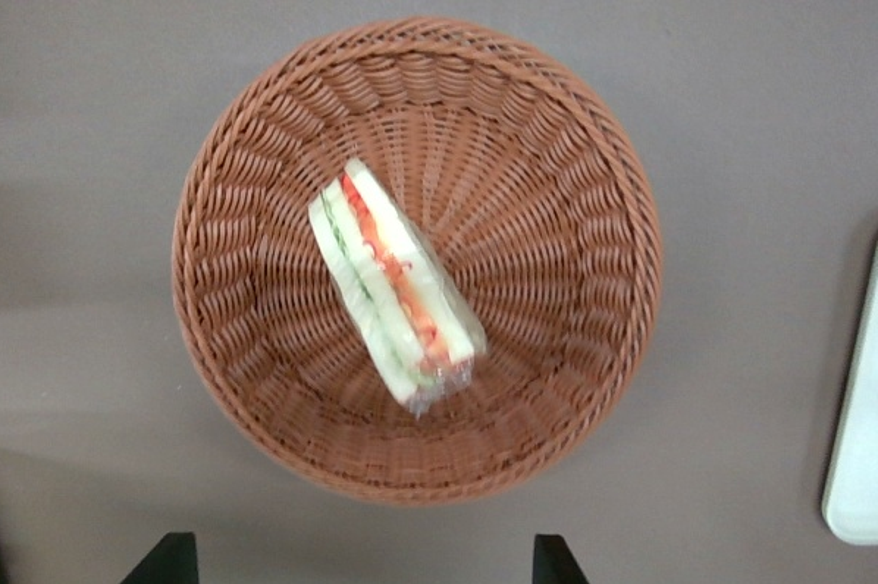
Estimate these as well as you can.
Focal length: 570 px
> From the middle of the image, which direction, right or left, should a sideways sweep go so that it reaches the border having never met the round reddish-brown basket at 250,176?
Right.
> If the photo were rotated a quarter turn counterclockwise, would the round reddish-brown basket at 250,176 end up nearer the bottom or top?
Bottom.
